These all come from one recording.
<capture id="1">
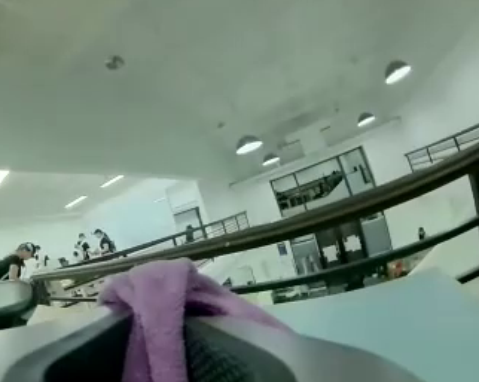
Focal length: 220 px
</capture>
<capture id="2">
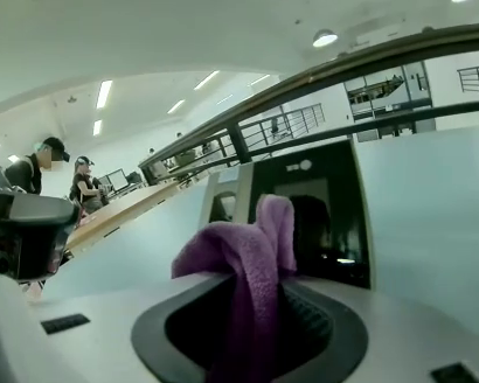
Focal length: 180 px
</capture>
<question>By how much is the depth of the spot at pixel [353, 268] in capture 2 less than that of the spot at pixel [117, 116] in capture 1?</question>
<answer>2.72 m</answer>
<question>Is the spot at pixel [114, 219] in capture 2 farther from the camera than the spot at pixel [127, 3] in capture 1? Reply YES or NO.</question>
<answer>NO</answer>
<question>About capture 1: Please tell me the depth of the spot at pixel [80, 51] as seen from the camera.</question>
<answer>1.96 m</answer>
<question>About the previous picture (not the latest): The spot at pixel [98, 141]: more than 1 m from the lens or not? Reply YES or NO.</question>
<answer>YES</answer>
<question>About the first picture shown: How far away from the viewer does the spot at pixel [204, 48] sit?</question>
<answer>2.86 m</answer>
